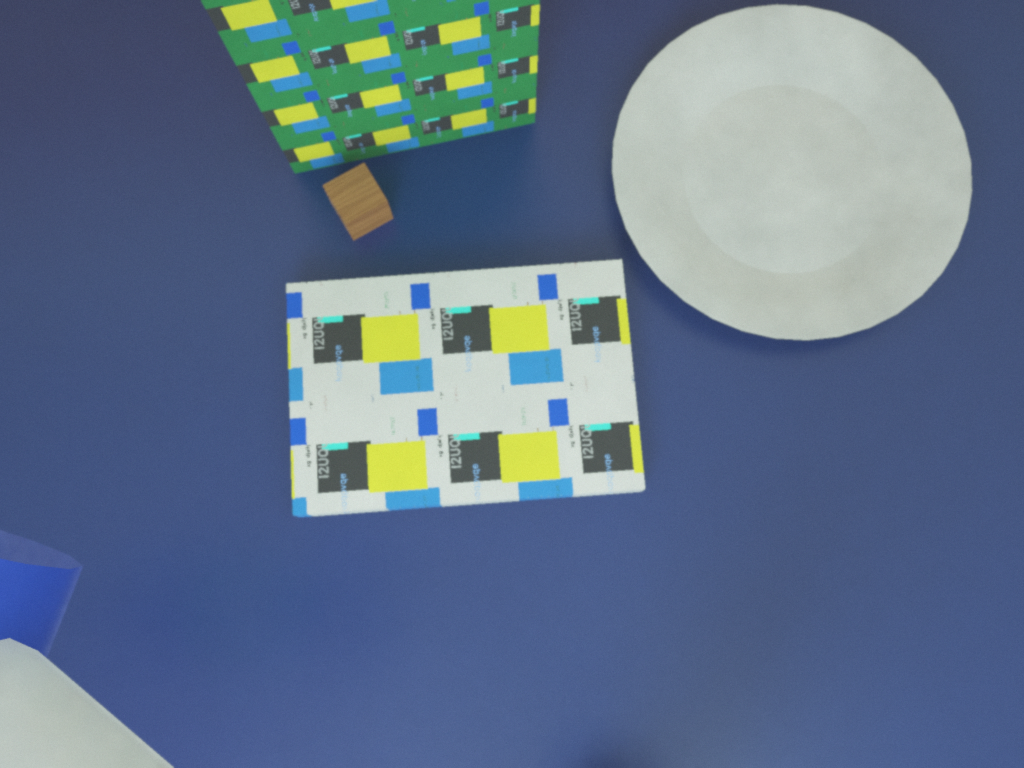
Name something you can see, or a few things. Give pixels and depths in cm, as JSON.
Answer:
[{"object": "book", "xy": [461, 389], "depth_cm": 68.2}]

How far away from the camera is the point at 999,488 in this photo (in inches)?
27.04

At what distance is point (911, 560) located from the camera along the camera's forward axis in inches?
26.65

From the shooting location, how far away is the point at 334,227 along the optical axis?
72.9 cm

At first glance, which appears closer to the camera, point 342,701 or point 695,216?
point 342,701

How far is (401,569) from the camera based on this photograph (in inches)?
26.66

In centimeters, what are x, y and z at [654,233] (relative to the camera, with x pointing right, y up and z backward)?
(10.5, 11.1, -70.8)

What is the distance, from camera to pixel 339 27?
22.38 inches

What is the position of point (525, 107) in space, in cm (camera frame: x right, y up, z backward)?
(1.0, 20.6, -71.7)

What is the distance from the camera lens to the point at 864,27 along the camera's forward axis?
2.408ft

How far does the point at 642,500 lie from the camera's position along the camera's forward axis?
0.686 m

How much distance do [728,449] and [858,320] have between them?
0.131m

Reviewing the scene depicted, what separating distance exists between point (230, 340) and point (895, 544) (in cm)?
50.3

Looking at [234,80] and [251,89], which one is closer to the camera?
[251,89]

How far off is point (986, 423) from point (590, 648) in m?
0.330

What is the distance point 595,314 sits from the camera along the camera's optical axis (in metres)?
0.692

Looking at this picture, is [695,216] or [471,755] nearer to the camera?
[471,755]

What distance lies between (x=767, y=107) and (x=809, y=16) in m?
0.075
